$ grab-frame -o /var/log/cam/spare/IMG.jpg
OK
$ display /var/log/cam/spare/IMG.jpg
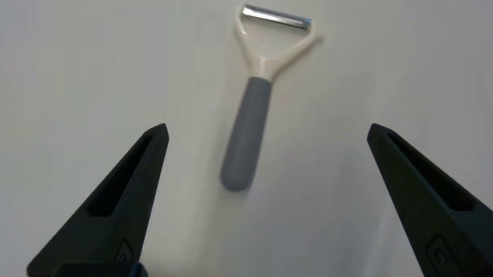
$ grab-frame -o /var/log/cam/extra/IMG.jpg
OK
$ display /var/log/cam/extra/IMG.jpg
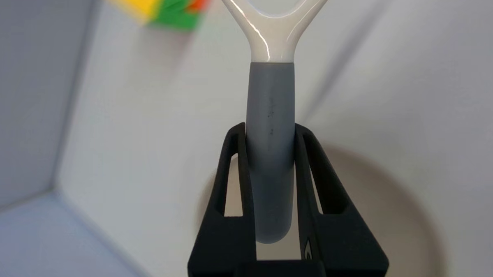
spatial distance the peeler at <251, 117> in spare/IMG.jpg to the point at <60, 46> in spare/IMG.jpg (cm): 17.2
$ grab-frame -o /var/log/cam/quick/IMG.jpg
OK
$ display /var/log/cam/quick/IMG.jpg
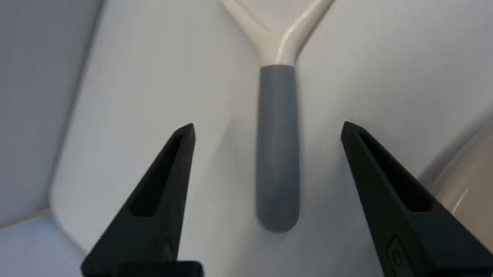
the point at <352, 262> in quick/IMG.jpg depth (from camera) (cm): 14.2
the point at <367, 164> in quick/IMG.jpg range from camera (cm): 9.6
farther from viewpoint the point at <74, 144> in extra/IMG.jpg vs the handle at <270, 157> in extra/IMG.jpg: point at <74, 144> in extra/IMG.jpg
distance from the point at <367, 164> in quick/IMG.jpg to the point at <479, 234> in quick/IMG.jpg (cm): 6.8
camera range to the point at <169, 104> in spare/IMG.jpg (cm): 21.5
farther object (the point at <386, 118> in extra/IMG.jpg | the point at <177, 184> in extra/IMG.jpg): point at <177, 184> in extra/IMG.jpg
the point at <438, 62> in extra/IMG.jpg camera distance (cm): 18.4
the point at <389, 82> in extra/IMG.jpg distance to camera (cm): 19.9
